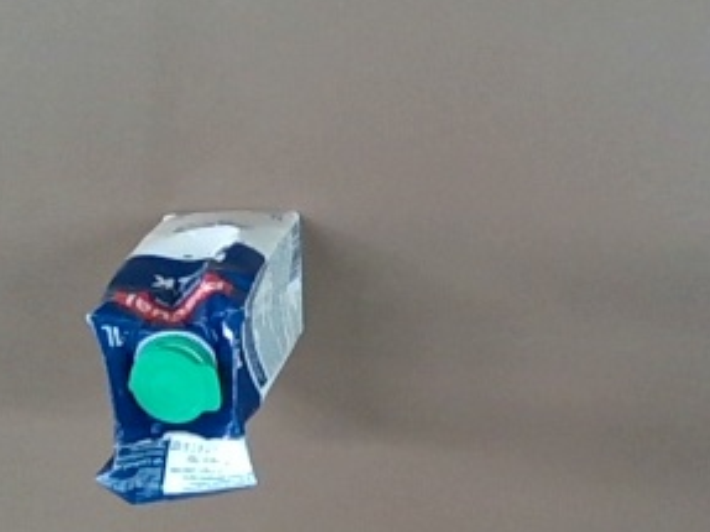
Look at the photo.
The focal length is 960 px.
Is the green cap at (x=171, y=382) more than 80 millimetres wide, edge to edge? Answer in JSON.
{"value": false}
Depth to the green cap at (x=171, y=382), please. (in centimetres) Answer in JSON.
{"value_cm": 35.1}
